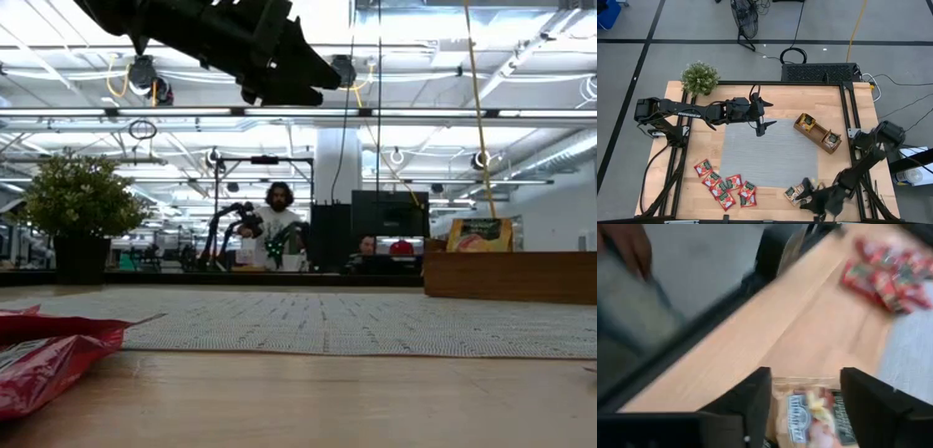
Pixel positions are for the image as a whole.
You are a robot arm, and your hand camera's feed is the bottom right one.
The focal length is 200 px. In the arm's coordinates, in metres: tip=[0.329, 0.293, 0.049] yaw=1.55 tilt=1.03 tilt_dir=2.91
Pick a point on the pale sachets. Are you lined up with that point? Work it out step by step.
Pale sachets: pixel (812, 417)
Where the gripper would land if lowered vertically: (781, 397)
Gap right in the image ≈ 0.024 m
Gap up in the image ≈ -0.011 m
Image right, in the arm's axes = (cos(yaw), sin(yaw)) = (cos(1.55), sin(1.55)) = (0.021, 1.000)
Image up, in the arm's axes = (-sin(yaw), cos(yaw)) = (-1.000, 0.021)
Move = gap right × image right + gap up × image up = 0.024 × (0.021, 1.000) + (-0.011) × (-1.000, 0.021) = (0.012, 0.024) m
Goal = tip + move = (0.329, 0.293) + (0.012, 0.024) = (0.341, 0.317) m
Distance to move = √(0.012² + 0.024²) = 0.027 m
Lined up (within 0.02 m)? 0.027 ≥ 0.02, so no
